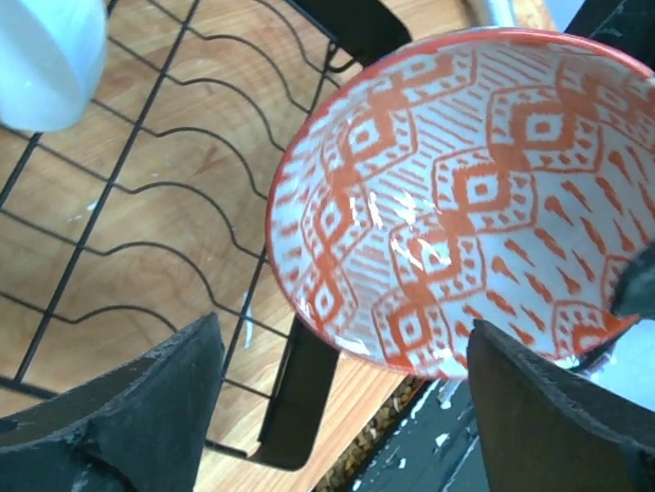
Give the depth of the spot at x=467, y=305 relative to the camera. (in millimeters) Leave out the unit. 176
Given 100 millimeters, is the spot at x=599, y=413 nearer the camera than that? Yep.
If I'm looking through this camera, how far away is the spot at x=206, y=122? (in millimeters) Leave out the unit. 329
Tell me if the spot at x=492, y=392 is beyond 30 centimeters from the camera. Nope.
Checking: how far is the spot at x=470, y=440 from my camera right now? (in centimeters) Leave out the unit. 41.3
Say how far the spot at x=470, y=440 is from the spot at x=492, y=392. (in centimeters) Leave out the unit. 32.3
